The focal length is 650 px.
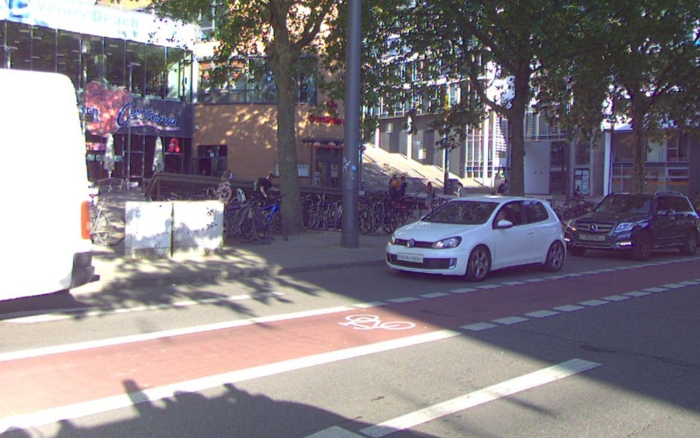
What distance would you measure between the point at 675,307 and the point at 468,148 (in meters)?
67.6

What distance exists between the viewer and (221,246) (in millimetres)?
12924

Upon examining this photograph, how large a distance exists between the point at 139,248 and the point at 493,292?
622 centimetres

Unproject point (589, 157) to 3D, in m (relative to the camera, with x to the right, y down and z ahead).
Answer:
(24.24, -6.12, 69.34)

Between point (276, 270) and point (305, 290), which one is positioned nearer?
point (305, 290)

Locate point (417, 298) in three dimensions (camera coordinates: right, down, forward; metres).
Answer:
(0.91, 1.06, 9.30)

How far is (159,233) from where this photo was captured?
1196 centimetres

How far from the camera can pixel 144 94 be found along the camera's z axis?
140ft

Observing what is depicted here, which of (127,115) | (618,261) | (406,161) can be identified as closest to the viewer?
(618,261)

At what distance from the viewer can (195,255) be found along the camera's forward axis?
1218 centimetres

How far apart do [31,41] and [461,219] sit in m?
34.8

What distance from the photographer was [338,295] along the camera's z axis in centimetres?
944

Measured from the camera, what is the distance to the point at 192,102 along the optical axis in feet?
149

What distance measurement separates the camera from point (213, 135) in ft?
147

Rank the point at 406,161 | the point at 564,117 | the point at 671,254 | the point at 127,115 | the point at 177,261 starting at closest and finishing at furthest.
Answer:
the point at 177,261
the point at 671,254
the point at 564,117
the point at 127,115
the point at 406,161

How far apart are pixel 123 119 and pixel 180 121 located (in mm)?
4283

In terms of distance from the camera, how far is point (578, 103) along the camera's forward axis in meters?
35.6

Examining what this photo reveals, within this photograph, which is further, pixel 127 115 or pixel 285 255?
pixel 127 115

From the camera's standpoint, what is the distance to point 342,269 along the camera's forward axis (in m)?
12.2

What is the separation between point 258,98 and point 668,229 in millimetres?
32047

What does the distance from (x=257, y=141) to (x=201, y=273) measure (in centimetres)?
3455

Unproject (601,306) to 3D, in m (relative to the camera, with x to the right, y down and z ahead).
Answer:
(3.25, 1.09, 8.97)
